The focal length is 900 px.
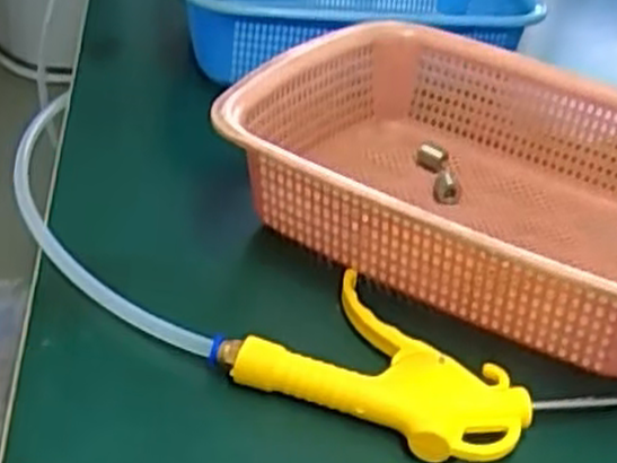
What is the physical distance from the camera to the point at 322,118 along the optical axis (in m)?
0.60

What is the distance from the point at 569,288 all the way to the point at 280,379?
0.14 m

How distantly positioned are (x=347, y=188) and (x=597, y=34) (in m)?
1.29

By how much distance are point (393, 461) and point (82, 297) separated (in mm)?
189

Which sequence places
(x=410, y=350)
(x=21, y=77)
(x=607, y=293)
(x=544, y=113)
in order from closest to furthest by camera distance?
(x=607, y=293)
(x=410, y=350)
(x=544, y=113)
(x=21, y=77)

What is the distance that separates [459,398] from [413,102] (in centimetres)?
26.8

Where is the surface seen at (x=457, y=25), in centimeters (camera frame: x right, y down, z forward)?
(11.1, -15.3, 66.7)

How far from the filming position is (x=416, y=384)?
0.42 m

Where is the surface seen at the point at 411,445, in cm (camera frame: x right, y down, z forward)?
(4.6, 9.5, 40.2)

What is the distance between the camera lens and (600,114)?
1.871 feet

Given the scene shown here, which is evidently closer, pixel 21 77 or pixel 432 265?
pixel 432 265

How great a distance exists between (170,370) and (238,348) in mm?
42

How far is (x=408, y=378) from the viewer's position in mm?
423

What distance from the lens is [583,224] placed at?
0.58 meters

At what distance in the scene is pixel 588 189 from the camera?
0.58 m

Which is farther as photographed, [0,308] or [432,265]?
[0,308]

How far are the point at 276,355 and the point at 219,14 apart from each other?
339 mm

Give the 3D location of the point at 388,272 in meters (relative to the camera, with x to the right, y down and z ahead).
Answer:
(0.043, 0.022, 0.483)

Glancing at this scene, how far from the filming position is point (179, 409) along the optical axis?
1.425 ft

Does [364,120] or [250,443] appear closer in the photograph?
[250,443]

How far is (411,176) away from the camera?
2.042 feet

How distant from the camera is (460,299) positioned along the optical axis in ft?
1.52

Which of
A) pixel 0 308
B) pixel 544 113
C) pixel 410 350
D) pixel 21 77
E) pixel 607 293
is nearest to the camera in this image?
pixel 607 293
